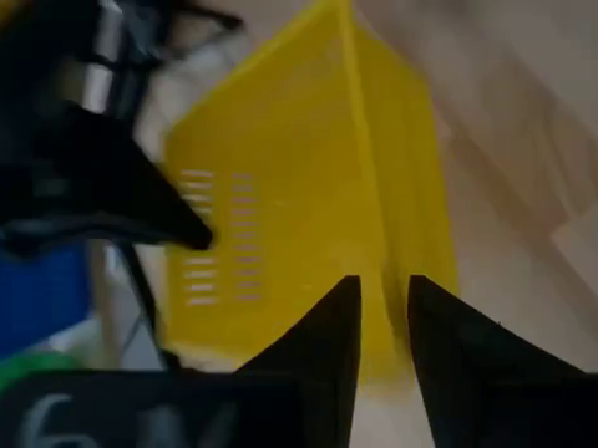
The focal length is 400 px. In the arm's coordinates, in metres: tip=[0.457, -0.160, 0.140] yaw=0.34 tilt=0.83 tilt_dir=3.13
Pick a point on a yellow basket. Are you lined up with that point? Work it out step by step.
Yellow basket: at (275, 198)
Spot straight below the gripper: (391, 297)
Gap right in the picture: about -0.128 m
Gap up in the picture: about 0.024 m
Picture right, in the arm's axes = (cos(yaw), sin(yaw)) = (cos(0.34), sin(0.34)) = (0.943, 0.333)
Picture up, in the arm's axes = (-sin(yaw), cos(yaw)) = (-0.333, 0.943)
Move = gap right * picture right + gap up * picture up = -0.128 * (0.943, 0.333) + 0.024 * (-0.333, 0.943) = (-0.129, -0.020) m
Goal = tip + move = (0.457, -0.160) + (-0.129, -0.020) = (0.328, -0.180) m
Distance to move = sqrt((-0.129)^2 + (-0.020)^2) = 0.131 m
Lined up (within 0.02 m)? 0.131 >= 0.02, so no
